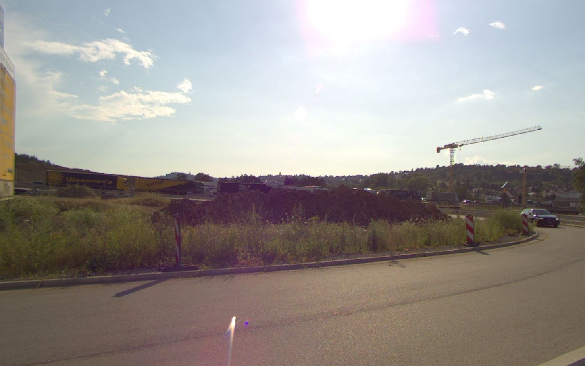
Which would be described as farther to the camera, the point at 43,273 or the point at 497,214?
the point at 497,214

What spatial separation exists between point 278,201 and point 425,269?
16125mm

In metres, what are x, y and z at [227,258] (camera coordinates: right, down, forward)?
(-1.63, 1.84, 9.88)

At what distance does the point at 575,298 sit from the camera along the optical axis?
682cm

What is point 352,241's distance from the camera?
13.4m

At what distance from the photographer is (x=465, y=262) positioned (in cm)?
1113

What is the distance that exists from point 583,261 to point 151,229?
12093 mm

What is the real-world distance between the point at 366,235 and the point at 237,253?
6.65 m

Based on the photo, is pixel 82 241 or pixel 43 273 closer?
pixel 43 273

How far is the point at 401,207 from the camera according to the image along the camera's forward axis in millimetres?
30546

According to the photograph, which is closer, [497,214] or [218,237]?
[218,237]

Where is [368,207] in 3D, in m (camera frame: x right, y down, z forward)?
(5.57, 1.75, 29.16)

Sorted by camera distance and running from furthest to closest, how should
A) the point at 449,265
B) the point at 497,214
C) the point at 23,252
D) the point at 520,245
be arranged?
the point at 497,214 > the point at 520,245 > the point at 449,265 > the point at 23,252

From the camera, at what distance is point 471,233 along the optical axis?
16447 mm

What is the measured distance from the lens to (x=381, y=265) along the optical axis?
1028cm

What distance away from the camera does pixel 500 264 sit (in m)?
10.7

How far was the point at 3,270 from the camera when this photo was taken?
7596 millimetres

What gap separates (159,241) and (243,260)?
2080mm

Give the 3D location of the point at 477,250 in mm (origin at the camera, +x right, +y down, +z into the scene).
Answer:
(6601, 2319, 14341)

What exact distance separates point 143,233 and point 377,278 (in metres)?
5.74

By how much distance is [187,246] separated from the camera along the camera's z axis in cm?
1016

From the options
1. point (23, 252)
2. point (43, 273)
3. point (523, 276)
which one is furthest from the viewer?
point (523, 276)

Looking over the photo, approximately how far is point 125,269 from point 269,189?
18198 mm
